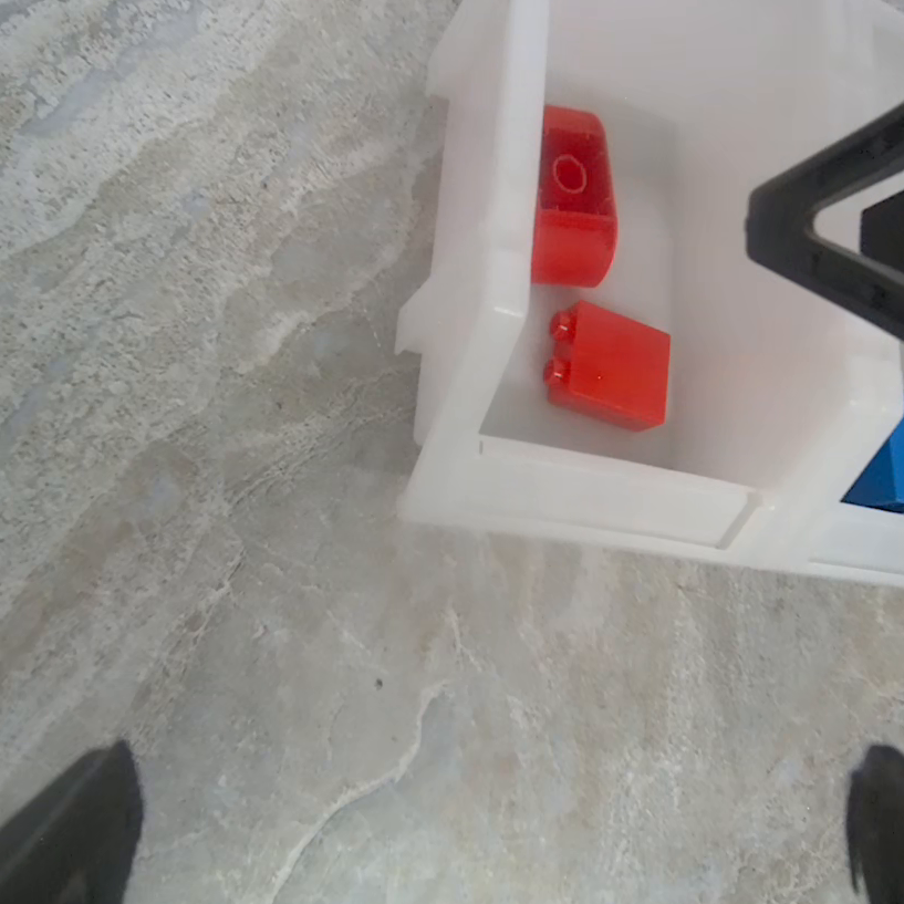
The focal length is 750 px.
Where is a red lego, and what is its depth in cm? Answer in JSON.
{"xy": [609, 374], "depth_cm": 25.1}
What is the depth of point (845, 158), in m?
0.15
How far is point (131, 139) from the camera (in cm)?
22.0
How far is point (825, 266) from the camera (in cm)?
15.7
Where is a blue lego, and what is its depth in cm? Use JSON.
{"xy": [903, 485], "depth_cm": 27.2}
